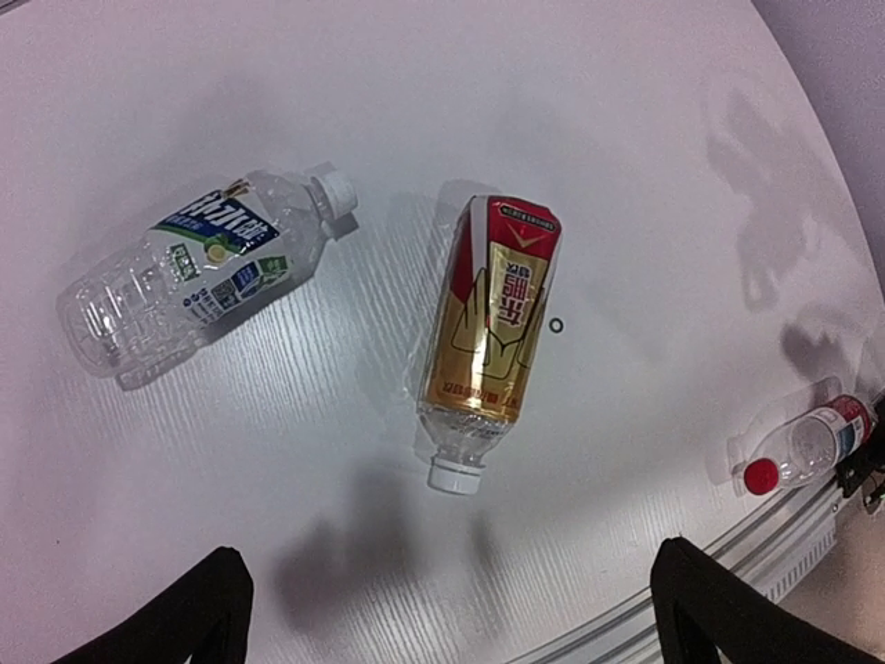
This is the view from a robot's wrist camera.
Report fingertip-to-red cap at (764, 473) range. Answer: 0.378 m
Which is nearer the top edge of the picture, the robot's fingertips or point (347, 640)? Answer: the robot's fingertips
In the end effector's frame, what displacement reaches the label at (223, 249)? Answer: left by 0.116 m, up by 0.020 m and forward by 0.173 m
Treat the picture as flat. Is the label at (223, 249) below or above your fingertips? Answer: above
